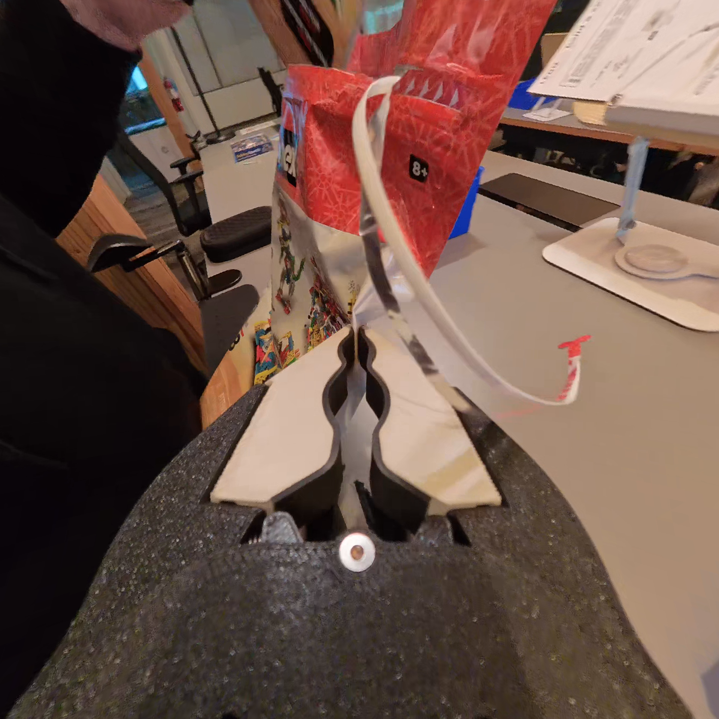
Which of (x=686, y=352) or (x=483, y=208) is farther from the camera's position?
(x=483, y=208)

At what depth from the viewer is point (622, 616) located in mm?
48

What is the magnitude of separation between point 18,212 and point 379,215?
0.283 metres

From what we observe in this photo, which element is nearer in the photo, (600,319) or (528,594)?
(528,594)

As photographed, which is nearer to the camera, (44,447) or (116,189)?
(44,447)

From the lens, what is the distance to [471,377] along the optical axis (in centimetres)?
34.0

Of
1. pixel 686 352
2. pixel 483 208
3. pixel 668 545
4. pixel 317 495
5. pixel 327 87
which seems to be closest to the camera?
pixel 317 495

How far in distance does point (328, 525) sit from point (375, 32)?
0.298 meters

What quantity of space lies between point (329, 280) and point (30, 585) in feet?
0.728

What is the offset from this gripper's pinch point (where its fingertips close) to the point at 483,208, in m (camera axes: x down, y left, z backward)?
(-0.280, -0.241, -0.437)

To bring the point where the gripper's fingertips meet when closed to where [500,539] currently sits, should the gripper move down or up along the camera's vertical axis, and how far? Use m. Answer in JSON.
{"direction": "down", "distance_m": 0.049}

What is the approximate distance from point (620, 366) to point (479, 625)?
37.4cm

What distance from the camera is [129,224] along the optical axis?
0.690m

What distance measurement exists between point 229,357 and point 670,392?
42.7 cm

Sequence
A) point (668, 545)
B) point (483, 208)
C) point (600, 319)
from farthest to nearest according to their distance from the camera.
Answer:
point (483, 208) > point (600, 319) > point (668, 545)

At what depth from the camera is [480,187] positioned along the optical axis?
651mm

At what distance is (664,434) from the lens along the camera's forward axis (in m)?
0.265

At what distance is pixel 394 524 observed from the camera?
0.833ft

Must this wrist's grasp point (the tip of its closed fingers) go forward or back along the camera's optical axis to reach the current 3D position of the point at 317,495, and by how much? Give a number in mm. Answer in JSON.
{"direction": "back", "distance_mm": 83}

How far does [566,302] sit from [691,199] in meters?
2.327

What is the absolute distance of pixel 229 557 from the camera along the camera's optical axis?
0.050 metres

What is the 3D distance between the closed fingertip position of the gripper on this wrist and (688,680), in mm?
279

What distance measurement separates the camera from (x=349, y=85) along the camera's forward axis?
0.354 ft

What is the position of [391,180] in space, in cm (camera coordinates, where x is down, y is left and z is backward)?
(-7.0, -1.3, -11.8)

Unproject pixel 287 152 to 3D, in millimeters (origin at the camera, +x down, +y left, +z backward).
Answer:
(-97, 34, -142)

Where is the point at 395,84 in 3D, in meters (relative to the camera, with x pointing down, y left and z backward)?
(-0.092, -0.012, -0.101)

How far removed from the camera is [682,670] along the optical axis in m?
0.178
